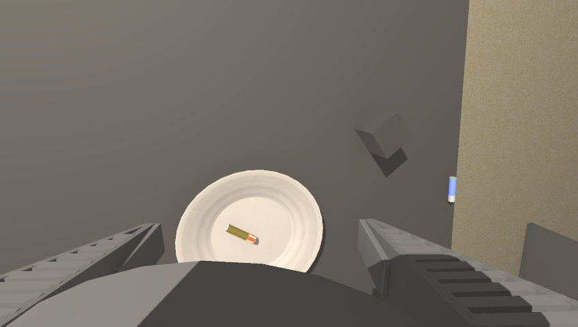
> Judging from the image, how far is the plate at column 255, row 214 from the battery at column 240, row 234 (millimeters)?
Looks like 33 mm.
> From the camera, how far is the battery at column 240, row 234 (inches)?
Around 14.4 in.
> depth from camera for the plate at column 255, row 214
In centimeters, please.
About 37.5 cm from the camera.
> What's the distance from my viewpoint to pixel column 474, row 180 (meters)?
The depth is 1.497 m.
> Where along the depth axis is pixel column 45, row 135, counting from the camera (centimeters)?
Its depth is about 28.9 cm.
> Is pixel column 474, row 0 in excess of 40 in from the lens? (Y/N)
Y.
